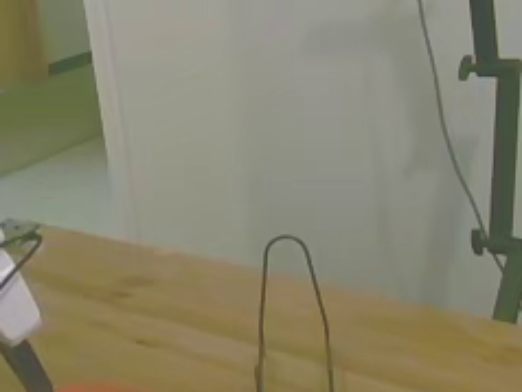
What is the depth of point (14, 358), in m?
0.821
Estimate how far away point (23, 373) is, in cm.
82.8
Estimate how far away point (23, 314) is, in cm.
74.1
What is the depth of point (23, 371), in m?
0.828
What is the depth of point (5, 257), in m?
0.746
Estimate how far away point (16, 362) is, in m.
0.823
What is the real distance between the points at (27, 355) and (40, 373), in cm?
2.5
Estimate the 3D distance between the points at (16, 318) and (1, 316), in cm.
1.4
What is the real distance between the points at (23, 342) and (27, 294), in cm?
10.2
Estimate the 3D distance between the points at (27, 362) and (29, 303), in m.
0.114
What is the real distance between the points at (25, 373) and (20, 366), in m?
0.009
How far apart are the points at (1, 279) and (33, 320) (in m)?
0.048
